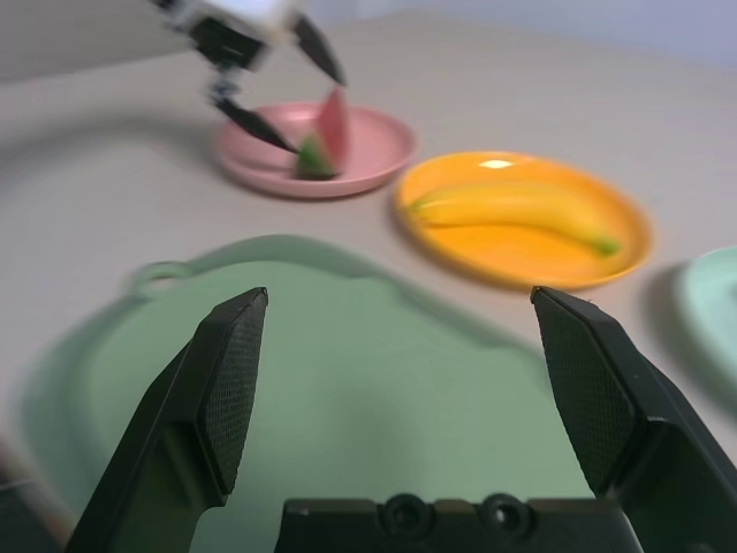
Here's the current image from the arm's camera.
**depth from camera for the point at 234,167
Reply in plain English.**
I'd say 370 mm.

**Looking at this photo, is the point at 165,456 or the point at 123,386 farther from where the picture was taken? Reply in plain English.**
The point at 123,386 is more distant.

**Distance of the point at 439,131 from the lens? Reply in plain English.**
About 485 mm.

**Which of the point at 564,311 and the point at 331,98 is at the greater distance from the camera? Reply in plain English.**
The point at 331,98 sits farther back.

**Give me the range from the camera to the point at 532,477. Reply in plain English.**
196 mm or so.

